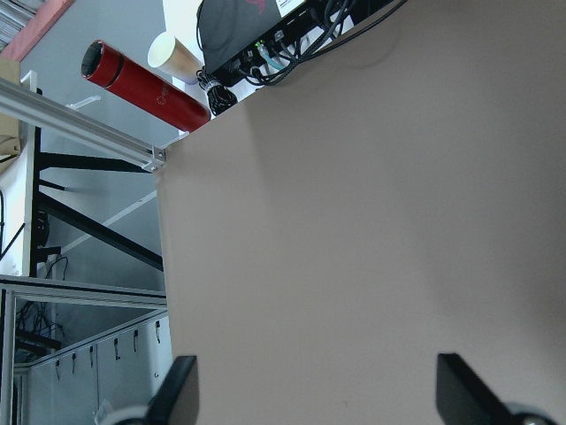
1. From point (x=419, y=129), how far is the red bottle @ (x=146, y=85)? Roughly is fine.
Roughly 44 centimetres.
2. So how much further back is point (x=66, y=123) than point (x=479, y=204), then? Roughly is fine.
Roughly 19 centimetres.
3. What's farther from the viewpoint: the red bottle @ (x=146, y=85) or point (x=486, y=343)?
The red bottle @ (x=146, y=85).
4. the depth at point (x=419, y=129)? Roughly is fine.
Roughly 50 centimetres.
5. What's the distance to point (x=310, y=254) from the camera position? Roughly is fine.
Roughly 54 centimetres.
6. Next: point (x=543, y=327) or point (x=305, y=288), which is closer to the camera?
Point (x=543, y=327).
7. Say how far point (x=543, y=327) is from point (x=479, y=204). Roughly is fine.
Roughly 13 centimetres.
